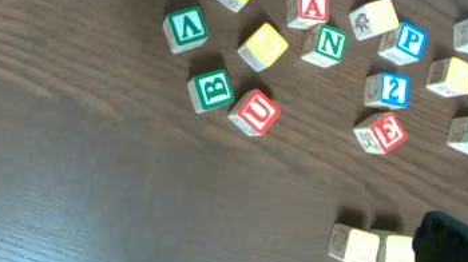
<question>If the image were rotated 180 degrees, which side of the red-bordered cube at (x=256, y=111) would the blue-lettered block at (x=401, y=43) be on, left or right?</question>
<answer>left</answer>
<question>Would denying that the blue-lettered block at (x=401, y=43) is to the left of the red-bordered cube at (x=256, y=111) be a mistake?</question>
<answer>no</answer>
